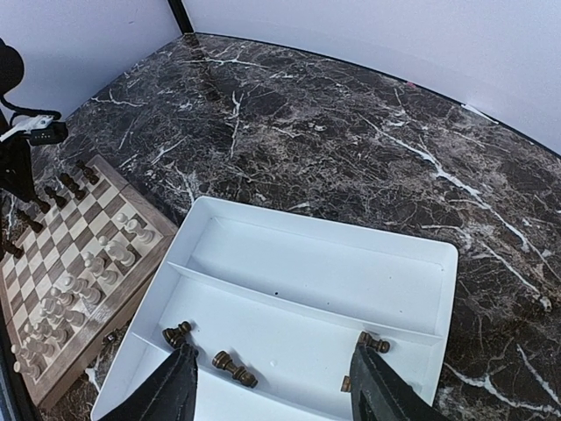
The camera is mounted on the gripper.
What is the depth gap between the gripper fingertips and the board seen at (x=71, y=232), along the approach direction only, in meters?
0.247 m

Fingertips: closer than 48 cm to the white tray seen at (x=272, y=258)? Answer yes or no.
yes

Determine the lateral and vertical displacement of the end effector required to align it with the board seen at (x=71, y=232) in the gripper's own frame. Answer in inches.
left 11.2 in / down 3.7 in

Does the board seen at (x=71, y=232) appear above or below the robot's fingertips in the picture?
above

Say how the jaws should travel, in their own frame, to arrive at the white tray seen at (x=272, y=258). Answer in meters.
left 0.002 m / down 0.083 m / forward 0.186 m

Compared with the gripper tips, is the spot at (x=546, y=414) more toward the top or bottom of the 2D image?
bottom

